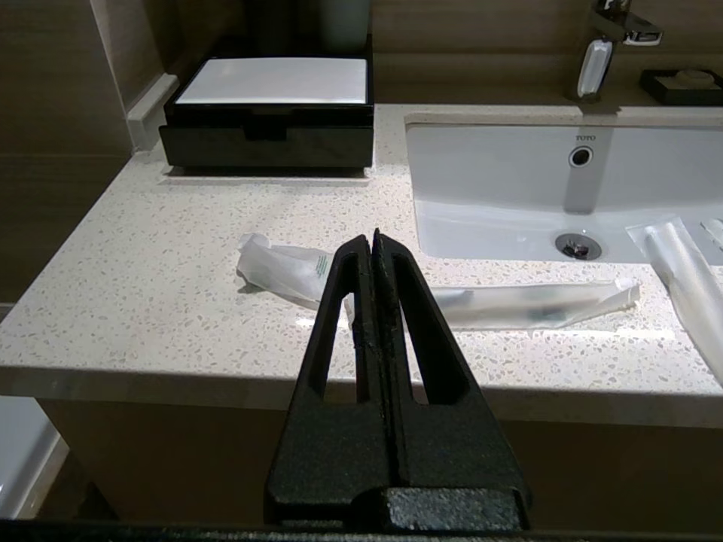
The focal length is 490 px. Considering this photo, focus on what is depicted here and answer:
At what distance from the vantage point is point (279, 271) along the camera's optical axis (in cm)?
36.6

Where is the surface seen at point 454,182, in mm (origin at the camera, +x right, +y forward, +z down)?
(131, 707, -126)

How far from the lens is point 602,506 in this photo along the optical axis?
44.4 cm

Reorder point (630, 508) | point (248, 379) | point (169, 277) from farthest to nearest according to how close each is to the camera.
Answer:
point (630, 508), point (169, 277), point (248, 379)

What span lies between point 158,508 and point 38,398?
205 mm

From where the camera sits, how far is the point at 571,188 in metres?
0.717

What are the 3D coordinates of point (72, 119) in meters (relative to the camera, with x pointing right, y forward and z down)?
(-0.322, 0.524, -0.169)

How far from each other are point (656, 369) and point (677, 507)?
19.8 centimetres

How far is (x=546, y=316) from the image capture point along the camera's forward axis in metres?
0.363

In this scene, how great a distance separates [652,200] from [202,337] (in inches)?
26.32

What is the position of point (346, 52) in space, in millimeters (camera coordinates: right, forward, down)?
(-21, 640, -286)

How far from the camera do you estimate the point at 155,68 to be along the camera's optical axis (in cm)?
59.9

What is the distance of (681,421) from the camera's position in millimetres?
337

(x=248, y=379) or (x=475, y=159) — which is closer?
(x=248, y=379)

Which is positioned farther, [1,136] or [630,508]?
[1,136]

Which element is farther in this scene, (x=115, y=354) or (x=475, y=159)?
(x=475, y=159)

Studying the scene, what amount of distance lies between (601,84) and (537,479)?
52.5cm

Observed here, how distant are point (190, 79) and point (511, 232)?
0.464m

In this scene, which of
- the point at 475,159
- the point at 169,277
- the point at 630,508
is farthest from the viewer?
the point at 475,159

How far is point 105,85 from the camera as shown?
0.498 metres

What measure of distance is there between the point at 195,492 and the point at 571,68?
27.89 inches

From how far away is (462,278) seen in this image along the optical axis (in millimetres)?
400

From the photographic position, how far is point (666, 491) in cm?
42.0
